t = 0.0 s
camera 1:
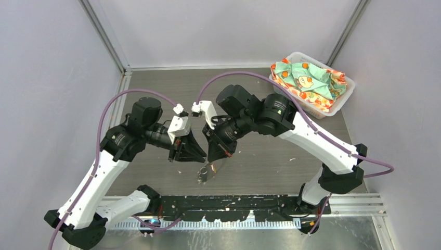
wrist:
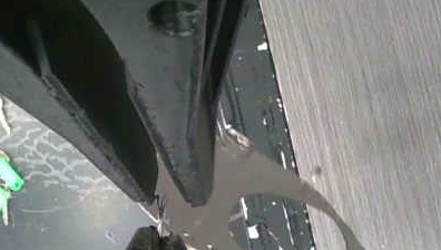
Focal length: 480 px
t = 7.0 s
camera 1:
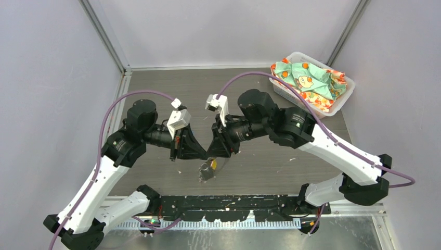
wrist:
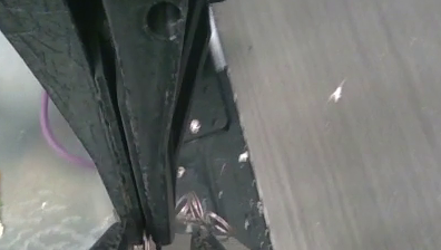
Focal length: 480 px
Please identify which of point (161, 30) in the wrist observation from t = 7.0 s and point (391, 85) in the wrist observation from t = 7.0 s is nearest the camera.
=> Going with point (161, 30) in the wrist observation from t = 7.0 s.
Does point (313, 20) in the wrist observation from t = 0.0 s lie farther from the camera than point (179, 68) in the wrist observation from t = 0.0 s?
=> Yes.
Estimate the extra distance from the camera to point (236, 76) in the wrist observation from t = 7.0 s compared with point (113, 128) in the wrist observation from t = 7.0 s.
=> 407 millimetres.
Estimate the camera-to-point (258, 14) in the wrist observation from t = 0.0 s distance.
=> 470 millimetres from the camera.
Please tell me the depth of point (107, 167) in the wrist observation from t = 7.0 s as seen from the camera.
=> Point (107, 167) in the wrist observation from t = 7.0 s sits about 131 millimetres away.
